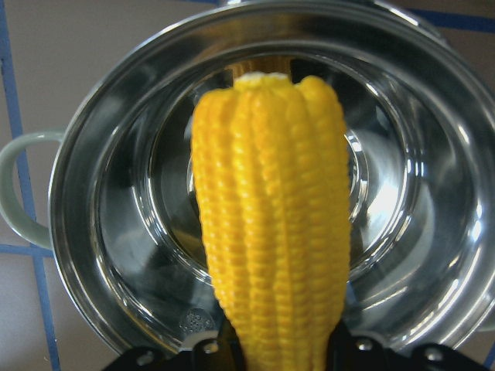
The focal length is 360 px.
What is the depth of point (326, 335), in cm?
13.0
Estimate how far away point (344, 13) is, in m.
0.145
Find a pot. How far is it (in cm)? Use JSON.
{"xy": [116, 285], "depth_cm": 21.2}
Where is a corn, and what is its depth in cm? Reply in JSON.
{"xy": [268, 146], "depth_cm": 11.0}
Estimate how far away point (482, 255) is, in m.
0.189
